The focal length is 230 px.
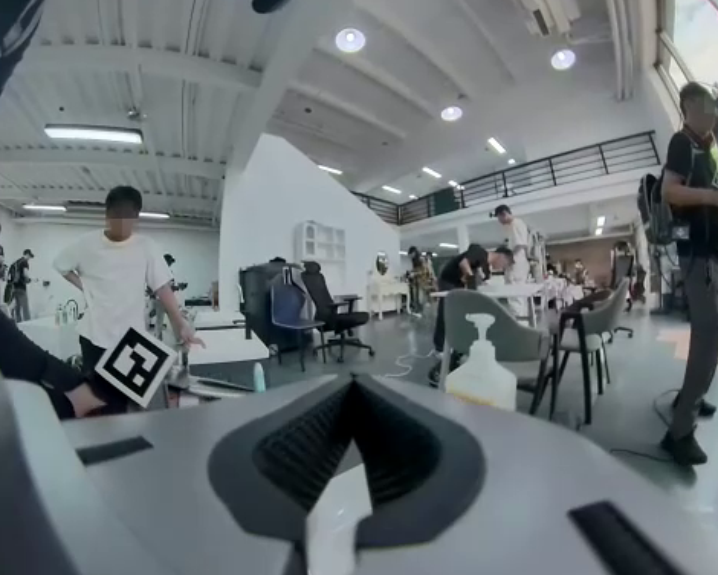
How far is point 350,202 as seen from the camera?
475.1 cm

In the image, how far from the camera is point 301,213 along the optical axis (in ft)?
13.131

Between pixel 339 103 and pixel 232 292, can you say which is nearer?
pixel 232 292

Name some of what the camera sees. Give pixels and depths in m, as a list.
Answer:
- soap bottle [486,375]: 0.297 m

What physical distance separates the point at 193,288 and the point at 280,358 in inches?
130.39

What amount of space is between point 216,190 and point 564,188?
7.448 metres

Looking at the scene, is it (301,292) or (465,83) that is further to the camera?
(465,83)

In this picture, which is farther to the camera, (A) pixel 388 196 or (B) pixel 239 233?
(A) pixel 388 196

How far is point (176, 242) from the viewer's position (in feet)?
13.122

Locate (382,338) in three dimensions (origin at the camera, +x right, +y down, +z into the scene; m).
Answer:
(0.339, 0.741, 3.285)

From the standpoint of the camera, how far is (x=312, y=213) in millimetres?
4158

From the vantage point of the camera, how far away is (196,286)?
14.159 feet

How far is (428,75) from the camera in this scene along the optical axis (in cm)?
445.0

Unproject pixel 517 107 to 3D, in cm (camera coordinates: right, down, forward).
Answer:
(427.0, -464.5, 422.9)

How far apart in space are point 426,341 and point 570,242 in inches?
236.49

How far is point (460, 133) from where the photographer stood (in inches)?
224.61

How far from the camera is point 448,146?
20.052 ft

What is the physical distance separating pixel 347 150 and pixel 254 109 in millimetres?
6834
